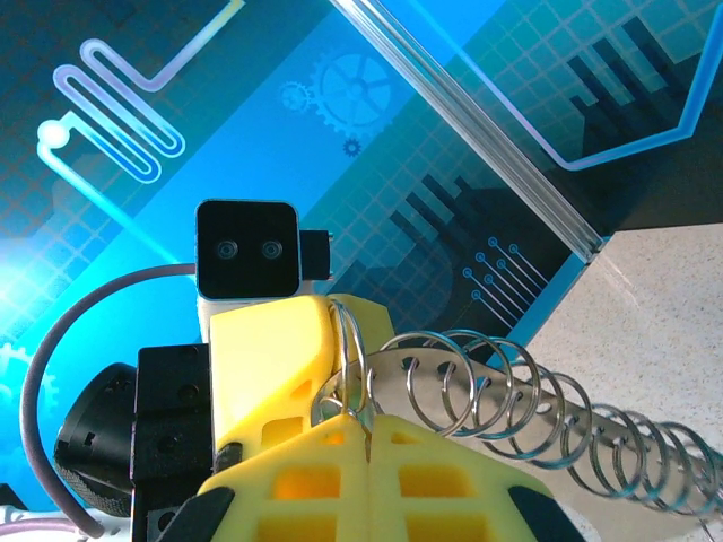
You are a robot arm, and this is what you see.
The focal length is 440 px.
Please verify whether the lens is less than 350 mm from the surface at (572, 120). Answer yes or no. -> No
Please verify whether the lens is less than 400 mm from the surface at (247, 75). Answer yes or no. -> No
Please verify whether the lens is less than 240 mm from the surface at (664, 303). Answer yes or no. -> No
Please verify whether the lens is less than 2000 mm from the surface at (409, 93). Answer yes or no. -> Yes
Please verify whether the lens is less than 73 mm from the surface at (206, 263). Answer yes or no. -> No
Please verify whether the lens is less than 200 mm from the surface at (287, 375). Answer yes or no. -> Yes
